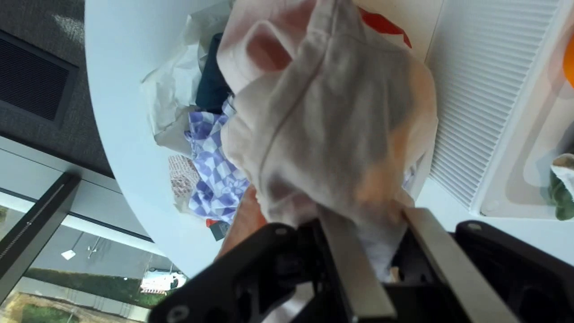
Query: Next: depth of the spot at [521, 198] minus depth of the spot at [347, 203]. Give it in centimeters. Roughly is fine.
Result: 24 centimetres
Query: Next: depth of the spot at [37, 72] minus depth of the spot at [428, 37]. Give it in centimeters. Roughly is fine.
Result: 62 centimetres
Query: Next: depth of the spot at [450, 34] minus depth of the spot at [409, 257]. Give it in centimeters. Roughly is fine.
Result: 29 centimetres
Query: Along the viewing direction, how far away is the spot at [63, 146] (centimeters)? Roughly is fine.
Result: 118 centimetres
Query: What is the direct line distance between the spot at [409, 257] and the spot at [521, 198] (centimeters)? Roughly is fine.
Result: 32 centimetres
